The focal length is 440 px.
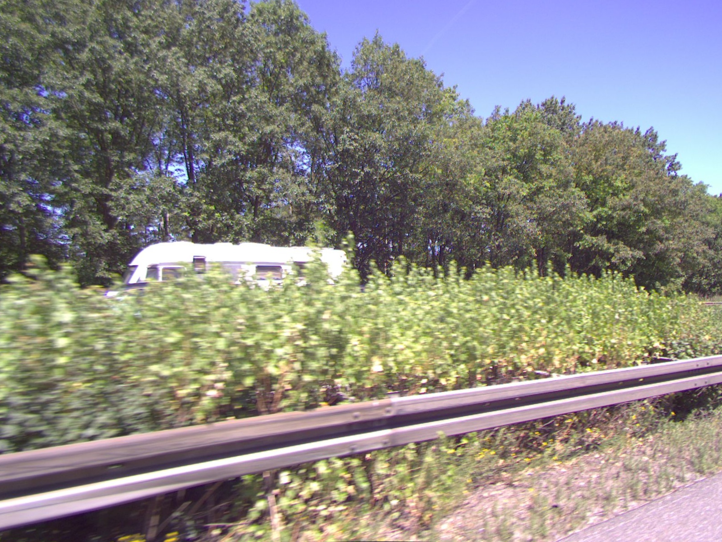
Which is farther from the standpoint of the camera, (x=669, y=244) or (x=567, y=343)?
(x=669, y=244)

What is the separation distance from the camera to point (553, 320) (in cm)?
353

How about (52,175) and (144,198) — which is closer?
(52,175)

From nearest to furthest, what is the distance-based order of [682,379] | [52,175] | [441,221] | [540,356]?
[540,356], [682,379], [52,175], [441,221]

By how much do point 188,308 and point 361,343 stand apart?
3.44ft

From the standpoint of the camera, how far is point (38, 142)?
68.6 ft

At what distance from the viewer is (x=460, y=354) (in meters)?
3.30

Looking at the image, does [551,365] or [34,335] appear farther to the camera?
[551,365]

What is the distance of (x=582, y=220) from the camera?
136ft

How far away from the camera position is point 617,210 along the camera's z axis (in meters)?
39.6

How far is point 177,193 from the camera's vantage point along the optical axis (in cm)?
2544

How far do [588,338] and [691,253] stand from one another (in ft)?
170

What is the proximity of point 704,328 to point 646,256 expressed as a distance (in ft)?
164

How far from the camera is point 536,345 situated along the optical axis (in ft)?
11.9

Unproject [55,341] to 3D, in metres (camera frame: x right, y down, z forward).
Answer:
(-1.59, 0.35, 2.40)

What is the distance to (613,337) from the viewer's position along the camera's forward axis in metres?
4.00

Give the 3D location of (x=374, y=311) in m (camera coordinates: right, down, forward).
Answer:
(0.09, 0.24, 2.75)

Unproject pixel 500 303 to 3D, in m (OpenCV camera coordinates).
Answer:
(1.11, 0.25, 3.46)

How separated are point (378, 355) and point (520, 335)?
1.40 metres

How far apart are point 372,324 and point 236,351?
828 millimetres

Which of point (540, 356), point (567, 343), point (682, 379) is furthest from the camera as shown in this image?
point (682, 379)

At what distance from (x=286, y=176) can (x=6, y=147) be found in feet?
43.2

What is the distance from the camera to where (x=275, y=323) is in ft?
8.47
